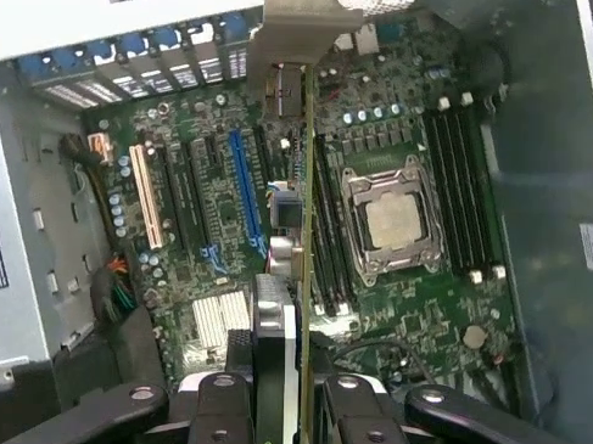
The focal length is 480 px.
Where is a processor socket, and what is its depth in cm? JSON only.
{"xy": [392, 220], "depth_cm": 40.3}
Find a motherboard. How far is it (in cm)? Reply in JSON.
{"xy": [408, 268], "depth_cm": 41.2}
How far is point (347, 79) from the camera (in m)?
0.406
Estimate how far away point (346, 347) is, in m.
0.404
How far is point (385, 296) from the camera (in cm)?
41.2
